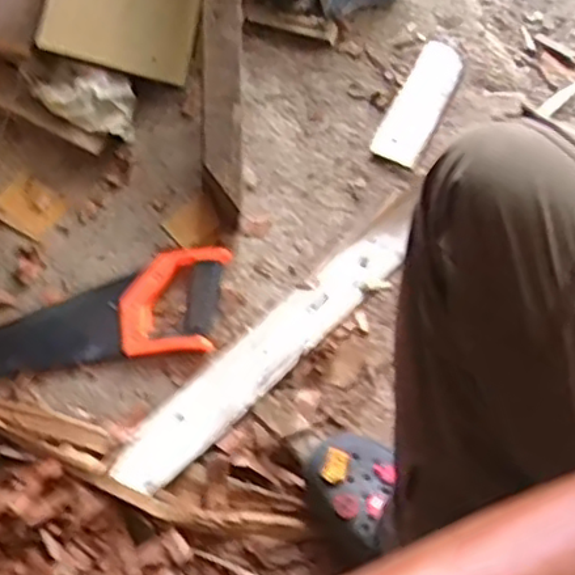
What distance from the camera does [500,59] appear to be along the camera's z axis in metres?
1.02

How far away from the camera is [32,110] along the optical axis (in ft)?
3.19

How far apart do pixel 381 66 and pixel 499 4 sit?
22.2cm

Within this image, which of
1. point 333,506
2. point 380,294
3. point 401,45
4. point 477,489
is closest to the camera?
point 477,489

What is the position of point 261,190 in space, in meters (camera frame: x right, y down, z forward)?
(-0.034, -0.125, 0.962)

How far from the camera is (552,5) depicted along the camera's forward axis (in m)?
1.08

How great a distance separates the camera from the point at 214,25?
3.067ft

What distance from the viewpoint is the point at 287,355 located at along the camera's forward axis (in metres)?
0.87

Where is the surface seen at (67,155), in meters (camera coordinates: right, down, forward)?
(-0.297, -0.178, 0.995)

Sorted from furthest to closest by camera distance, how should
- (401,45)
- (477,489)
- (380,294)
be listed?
(401,45) → (380,294) → (477,489)

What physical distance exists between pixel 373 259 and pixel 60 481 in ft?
1.40

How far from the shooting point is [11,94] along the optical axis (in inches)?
39.04

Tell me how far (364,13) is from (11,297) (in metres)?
0.61

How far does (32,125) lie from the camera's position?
1006 mm

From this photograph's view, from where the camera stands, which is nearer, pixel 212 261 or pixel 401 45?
pixel 212 261

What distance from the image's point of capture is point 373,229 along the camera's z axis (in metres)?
0.93

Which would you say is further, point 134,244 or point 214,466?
point 134,244

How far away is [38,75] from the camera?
0.99 metres

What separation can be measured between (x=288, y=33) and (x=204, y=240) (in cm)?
33.5

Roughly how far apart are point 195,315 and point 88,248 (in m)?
0.17

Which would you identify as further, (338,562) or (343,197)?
(343,197)

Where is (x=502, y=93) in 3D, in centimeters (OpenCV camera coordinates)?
(28.8, -26.1, 100.4)

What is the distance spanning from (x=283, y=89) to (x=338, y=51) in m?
0.10
